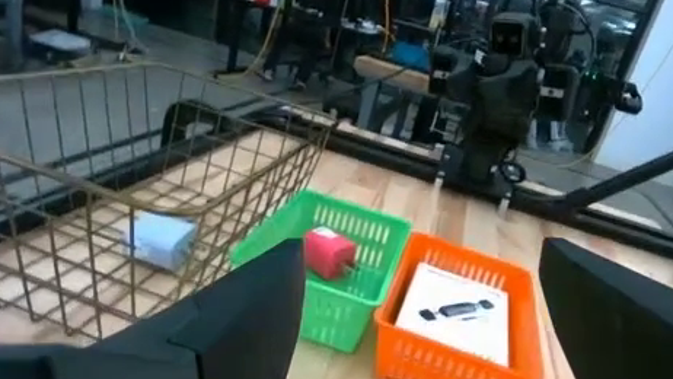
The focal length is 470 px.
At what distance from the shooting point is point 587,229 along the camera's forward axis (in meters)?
0.728

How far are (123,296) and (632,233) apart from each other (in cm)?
73.7

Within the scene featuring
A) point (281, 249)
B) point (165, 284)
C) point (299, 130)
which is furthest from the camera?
point (299, 130)

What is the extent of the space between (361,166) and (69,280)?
1.543 ft

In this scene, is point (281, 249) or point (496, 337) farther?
point (496, 337)

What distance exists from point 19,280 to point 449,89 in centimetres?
46.6

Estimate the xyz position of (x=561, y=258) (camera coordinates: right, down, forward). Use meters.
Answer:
(0.046, 0.014, 0.093)

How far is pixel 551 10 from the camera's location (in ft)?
1.900

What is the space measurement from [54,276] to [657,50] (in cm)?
470.2

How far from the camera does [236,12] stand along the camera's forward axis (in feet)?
15.036

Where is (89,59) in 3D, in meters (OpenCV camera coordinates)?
(-1.967, -1.050, 3.961)

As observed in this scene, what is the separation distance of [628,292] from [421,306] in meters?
0.306

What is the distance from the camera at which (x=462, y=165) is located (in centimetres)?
76.1

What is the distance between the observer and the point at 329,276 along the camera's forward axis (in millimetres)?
434

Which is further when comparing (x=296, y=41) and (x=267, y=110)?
(x=296, y=41)

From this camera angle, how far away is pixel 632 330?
0.070 meters

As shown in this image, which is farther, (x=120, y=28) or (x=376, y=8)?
(x=120, y=28)

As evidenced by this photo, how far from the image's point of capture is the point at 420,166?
784mm

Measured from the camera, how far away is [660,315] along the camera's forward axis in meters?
0.065

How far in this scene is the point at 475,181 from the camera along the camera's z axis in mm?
747

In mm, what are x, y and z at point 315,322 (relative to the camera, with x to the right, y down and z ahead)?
(-14, 96, 345)

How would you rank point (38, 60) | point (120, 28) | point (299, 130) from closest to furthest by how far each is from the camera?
point (299, 130) → point (38, 60) → point (120, 28)

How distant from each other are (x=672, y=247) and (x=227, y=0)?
4749mm
